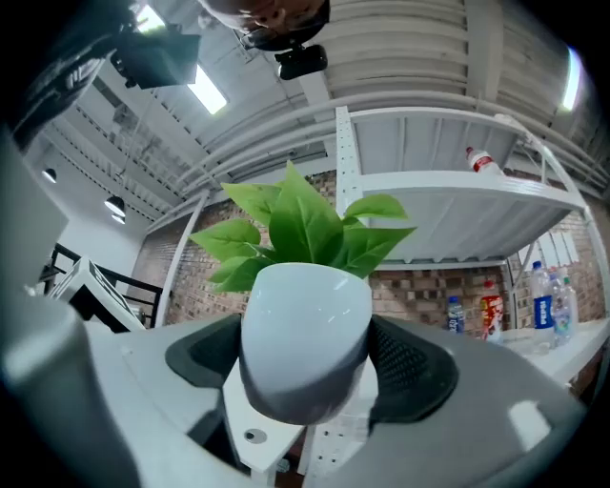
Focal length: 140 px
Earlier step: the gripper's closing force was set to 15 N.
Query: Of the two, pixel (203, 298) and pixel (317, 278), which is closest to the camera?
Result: pixel (317, 278)
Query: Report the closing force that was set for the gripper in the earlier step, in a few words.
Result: 15 N
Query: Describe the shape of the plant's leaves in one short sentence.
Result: The leaves are broad ovals that taper to a point.
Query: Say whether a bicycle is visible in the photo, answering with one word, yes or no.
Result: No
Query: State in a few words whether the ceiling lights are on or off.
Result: Switched on
